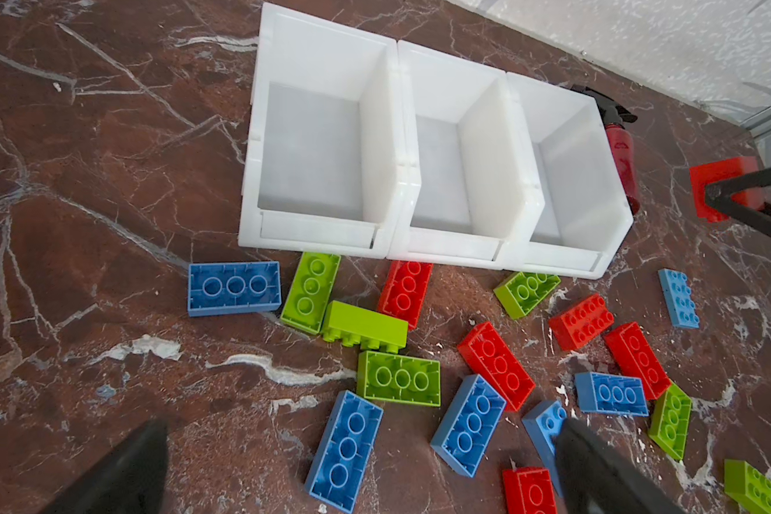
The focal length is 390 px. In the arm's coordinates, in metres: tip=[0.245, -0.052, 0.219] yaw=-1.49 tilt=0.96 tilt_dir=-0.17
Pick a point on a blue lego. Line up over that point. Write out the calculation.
Blue lego: at (228, 288)
Going straight down, the gripper lands at: (254, 433)
Offset right in the image ≈ -0.030 m
Offset up in the image ≈ 0.091 m
Image right, in the arm's axes = (cos(yaw), sin(yaw)) = (cos(-1.49), sin(-1.49)) = (0.081, -0.997)
Image up, in the arm's axes = (-sin(yaw), cos(yaw)) = (0.997, 0.081)
Move = offset right * image right + offset up * image up = -0.030 * (0.081, -0.997) + 0.091 * (0.997, 0.081) = (0.088, 0.037) m
Goal = tip + move = (0.245, -0.052) + (0.088, 0.037) = (0.333, -0.015) m
Length of the move = sqrt(0.088^2 + 0.037^2) = 0.095 m
Already lined up (within 0.02 m)? 0.095 >= 0.02, so no
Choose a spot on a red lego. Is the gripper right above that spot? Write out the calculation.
Red lego: at (527, 485)
Going straight down, the gripper lands at: (254, 433)
Offset right in the image ≈ 0.214 m
Offset up in the image ≈ -0.037 m
Image right, in the arm's axes = (cos(yaw), sin(yaw)) = (cos(-1.49), sin(-1.49)) = (0.081, -0.997)
Image up, in the arm's axes = (-sin(yaw), cos(yaw)) = (0.997, 0.081)
Move = offset right * image right + offset up * image up = 0.214 * (0.081, -0.997) + (-0.037) * (0.997, 0.081) = (-0.020, -0.216) m
Goal = tip + move = (0.245, -0.052) + (-0.020, -0.216) = (0.225, -0.268) m
Length of the move = sqrt((-0.020)^2 + (-0.216)^2) = 0.217 m
Lined up (within 0.02 m)? 0.217 >= 0.02, so no
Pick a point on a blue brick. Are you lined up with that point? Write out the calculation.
Blue brick: at (341, 460)
Going straight down, the gripper lands at: (254, 433)
Offset right in the image ≈ 0.060 m
Offset up in the image ≈ -0.017 m
Image right, in the arm's axes = (cos(yaw), sin(yaw)) = (cos(-1.49), sin(-1.49)) = (0.081, -0.997)
Image up, in the arm's axes = (-sin(yaw), cos(yaw)) = (0.997, 0.081)
Move = offset right * image right + offset up * image up = 0.060 * (0.081, -0.997) + (-0.017) * (0.997, 0.081) = (-0.012, -0.061) m
Goal = tip + move = (0.245, -0.052) + (-0.012, -0.061) = (0.233, -0.113) m
Length of the move = sqrt((-0.012)^2 + (-0.061)^2) = 0.062 m
Lined up (within 0.02 m)? 0.062 >= 0.02, so no
